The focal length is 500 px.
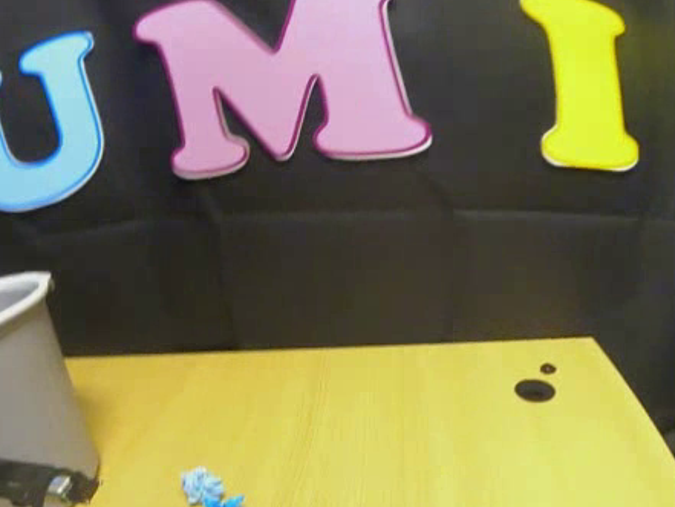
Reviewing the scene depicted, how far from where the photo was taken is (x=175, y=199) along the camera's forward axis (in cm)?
27.3

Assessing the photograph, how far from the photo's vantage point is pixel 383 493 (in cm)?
18.9

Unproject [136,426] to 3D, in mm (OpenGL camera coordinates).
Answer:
(-110, -108, -238)

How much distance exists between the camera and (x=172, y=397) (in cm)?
26.3

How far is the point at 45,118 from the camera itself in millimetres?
253

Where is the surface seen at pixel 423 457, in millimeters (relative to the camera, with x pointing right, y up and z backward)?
(45, -105, -211)

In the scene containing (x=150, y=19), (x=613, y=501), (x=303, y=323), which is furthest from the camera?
(x=303, y=323)

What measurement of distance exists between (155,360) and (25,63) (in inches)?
9.67

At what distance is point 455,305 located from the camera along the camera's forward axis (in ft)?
0.98

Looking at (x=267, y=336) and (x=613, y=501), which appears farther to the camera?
(x=267, y=336)

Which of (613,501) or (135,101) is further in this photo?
(135,101)

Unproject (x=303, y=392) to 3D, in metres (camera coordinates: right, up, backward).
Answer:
(-0.018, -0.088, -0.264)

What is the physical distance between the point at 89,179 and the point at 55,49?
3.98 inches

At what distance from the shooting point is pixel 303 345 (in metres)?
0.31

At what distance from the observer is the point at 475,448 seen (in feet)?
0.71

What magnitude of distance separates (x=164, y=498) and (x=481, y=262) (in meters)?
0.23

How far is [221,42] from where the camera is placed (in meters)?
0.24

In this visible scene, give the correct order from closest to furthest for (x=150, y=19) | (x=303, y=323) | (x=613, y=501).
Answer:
1. (x=613, y=501)
2. (x=150, y=19)
3. (x=303, y=323)

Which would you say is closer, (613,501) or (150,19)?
(613,501)

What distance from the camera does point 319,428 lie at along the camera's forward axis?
23.4 cm

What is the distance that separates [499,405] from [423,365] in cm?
5.8

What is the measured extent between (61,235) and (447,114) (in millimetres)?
247
